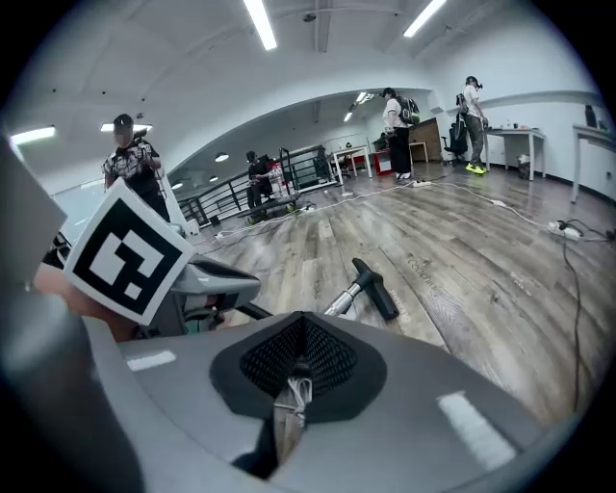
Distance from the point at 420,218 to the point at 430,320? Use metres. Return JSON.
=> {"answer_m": 0.73}
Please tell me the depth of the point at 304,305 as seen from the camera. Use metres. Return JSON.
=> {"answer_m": 0.51}
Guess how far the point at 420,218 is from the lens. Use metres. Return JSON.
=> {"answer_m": 0.80}
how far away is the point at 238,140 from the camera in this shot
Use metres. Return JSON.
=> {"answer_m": 4.49}
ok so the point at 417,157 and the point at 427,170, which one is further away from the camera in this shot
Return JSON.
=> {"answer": "point at 417,157"}
